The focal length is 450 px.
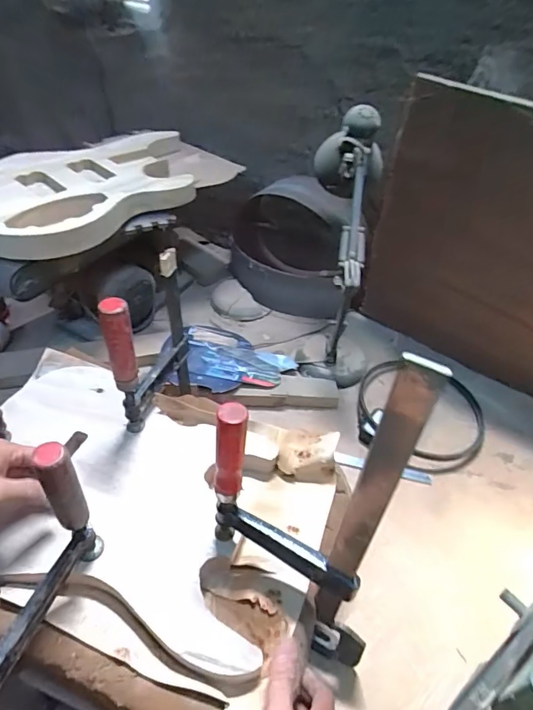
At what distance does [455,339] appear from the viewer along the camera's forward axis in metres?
0.925

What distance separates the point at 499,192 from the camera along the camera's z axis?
0.705 m

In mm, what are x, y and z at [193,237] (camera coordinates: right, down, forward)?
(-206, -333, 1281)

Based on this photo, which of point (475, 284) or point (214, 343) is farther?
point (214, 343)

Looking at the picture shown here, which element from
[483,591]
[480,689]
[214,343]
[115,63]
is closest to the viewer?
[480,689]

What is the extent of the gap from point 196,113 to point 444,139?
0.709m

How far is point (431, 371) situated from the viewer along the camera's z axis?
265 mm

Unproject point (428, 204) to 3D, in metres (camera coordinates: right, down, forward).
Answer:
(0.292, -0.271, 0.811)

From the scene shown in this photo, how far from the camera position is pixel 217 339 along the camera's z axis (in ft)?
3.130

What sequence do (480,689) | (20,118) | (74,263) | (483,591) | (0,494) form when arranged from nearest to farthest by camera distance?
(480,689), (0,494), (483,591), (74,263), (20,118)

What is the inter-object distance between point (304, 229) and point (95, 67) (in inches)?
26.49

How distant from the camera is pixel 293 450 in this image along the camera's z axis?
601 mm

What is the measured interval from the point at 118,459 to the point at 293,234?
77.3 centimetres

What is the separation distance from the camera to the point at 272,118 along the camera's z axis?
106.4cm

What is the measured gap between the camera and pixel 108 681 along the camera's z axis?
0.420 meters

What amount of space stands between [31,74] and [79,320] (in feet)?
2.788

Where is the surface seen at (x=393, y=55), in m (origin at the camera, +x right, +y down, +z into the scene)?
(0.234, -0.550, 0.830)

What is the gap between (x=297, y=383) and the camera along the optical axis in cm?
85.3

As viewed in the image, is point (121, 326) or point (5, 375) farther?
point (5, 375)

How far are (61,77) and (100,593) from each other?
1325 mm

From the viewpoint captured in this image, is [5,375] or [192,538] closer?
[192,538]

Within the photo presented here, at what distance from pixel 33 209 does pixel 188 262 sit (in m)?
0.462

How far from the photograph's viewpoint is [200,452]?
0.596 meters
